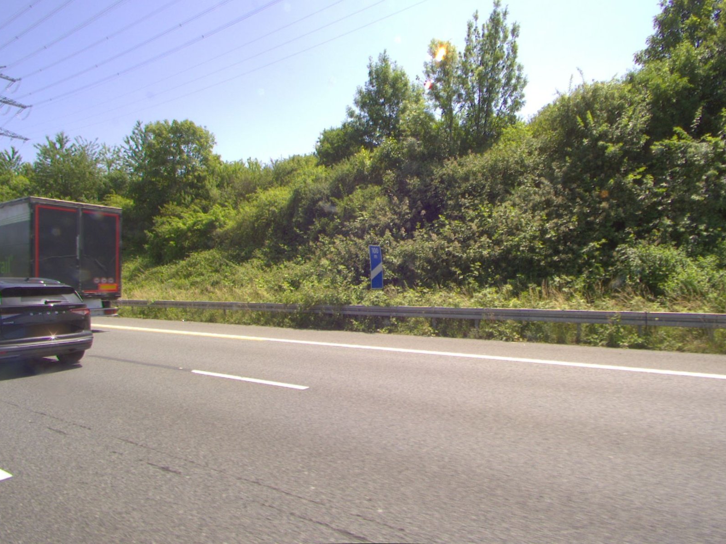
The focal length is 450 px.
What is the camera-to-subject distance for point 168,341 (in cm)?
1175

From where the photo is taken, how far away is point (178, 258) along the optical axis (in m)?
28.7

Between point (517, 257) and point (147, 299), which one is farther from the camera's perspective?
point (147, 299)

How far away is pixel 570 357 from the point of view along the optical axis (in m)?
8.90

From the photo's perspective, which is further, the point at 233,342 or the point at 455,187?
the point at 455,187

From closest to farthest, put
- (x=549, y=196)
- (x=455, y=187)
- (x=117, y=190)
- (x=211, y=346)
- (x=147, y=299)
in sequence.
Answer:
(x=211, y=346), (x=549, y=196), (x=455, y=187), (x=147, y=299), (x=117, y=190)

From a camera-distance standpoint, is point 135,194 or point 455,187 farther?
point 135,194

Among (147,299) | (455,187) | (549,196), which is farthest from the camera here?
(147,299)

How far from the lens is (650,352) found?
31.5 feet

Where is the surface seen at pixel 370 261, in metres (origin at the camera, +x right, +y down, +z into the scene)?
(0.28, -0.34, 15.63)

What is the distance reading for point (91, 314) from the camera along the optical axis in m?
8.33

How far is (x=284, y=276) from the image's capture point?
19697 millimetres

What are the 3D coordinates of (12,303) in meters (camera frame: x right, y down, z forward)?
(-5.62, 0.49, 7.25)

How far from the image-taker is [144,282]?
2452cm

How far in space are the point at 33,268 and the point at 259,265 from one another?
438 inches

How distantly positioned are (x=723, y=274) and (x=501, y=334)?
5.52m

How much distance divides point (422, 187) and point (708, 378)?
1457cm

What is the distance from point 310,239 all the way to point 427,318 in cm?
1057

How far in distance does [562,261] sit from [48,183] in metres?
44.8

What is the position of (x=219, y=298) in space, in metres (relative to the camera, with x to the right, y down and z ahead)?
(-6.13, 1.10, 19.22)

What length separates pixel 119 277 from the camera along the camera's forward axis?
14474 millimetres

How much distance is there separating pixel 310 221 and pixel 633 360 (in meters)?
17.4

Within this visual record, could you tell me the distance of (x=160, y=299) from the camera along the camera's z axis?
20673 mm
